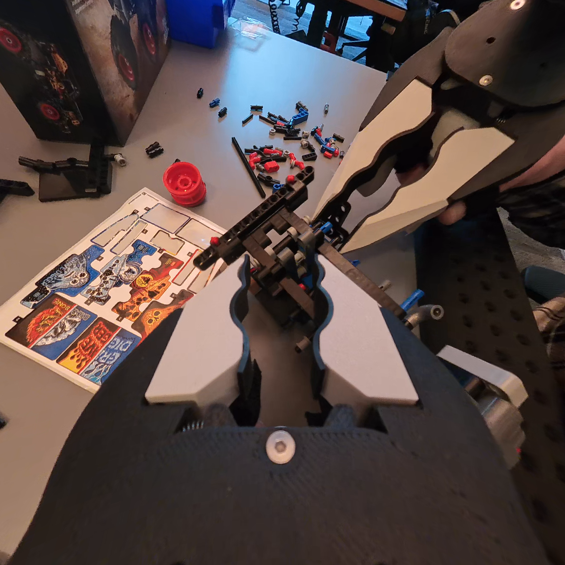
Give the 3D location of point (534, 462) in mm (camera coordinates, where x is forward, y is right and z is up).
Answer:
(144, 153, -109)

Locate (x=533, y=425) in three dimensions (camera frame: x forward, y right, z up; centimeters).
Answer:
(15.5, 16.4, -9.3)

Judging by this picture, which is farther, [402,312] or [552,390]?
[552,390]

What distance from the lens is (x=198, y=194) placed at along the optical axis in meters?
0.209

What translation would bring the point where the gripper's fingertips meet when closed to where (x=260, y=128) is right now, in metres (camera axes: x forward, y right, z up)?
(0.144, -0.028, 0.177)

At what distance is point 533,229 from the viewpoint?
0.222m

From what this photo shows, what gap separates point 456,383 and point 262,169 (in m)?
0.250

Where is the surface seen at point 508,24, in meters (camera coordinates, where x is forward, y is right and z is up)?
(0.124, 0.118, 0.135)

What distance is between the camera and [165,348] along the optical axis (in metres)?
0.076

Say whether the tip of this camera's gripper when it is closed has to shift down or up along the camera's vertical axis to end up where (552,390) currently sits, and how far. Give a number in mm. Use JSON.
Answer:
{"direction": "down", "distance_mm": 93}

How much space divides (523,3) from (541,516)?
0.274 m

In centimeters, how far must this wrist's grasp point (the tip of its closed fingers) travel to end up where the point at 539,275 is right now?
49.0

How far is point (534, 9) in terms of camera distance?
0.121 metres

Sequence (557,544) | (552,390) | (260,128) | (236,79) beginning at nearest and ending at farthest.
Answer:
(557,544), (552,390), (260,128), (236,79)

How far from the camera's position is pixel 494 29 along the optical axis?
0.126 metres

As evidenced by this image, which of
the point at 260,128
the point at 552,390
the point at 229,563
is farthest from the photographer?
the point at 260,128

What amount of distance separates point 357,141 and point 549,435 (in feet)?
0.743

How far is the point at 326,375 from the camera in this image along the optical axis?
69mm

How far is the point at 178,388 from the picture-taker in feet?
0.211

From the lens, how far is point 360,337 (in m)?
0.080

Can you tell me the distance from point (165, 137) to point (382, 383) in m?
0.304

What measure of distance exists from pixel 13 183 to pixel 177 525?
262 mm

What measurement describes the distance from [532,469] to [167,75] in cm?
52.0

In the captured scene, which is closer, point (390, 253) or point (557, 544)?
point (557, 544)

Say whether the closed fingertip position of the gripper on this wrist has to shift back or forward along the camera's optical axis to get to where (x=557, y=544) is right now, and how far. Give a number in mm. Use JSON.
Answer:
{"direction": "back", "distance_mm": 27}

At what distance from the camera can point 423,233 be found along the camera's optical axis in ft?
0.798

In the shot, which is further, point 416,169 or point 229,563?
point 416,169
